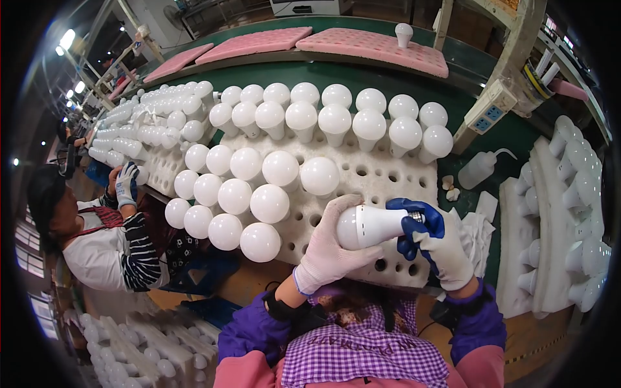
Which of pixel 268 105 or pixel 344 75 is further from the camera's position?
pixel 344 75

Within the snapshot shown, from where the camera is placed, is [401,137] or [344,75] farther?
[344,75]

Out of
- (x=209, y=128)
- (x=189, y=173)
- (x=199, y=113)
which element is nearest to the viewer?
(x=189, y=173)

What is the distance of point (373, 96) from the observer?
36.8 centimetres

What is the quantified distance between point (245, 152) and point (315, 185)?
151 millimetres

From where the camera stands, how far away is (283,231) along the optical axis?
0.38 metres

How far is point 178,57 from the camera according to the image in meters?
0.92

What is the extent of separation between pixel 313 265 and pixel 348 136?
12.14 inches

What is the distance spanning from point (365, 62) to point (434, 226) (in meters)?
0.58

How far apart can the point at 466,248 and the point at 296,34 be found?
1014mm

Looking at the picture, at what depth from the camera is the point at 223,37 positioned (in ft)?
3.51

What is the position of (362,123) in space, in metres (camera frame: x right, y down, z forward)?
(0.088, -0.126, 0.348)

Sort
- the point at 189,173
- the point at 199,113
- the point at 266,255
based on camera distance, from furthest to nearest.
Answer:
1. the point at 199,113
2. the point at 189,173
3. the point at 266,255

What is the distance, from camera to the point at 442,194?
1.368ft

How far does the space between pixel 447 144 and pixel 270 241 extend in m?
0.37

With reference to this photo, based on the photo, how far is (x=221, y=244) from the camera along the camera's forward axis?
30.7 centimetres

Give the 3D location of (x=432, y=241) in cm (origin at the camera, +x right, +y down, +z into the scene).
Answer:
(14.5, 6.2, 21.0)

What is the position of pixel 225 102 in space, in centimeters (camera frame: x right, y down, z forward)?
(-23.1, -22.8, 43.7)

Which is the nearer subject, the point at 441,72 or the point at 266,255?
the point at 266,255

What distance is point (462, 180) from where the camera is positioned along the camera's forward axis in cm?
41.8

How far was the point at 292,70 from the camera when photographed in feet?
2.28

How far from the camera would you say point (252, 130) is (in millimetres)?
460

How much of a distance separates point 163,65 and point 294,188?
4.983 feet
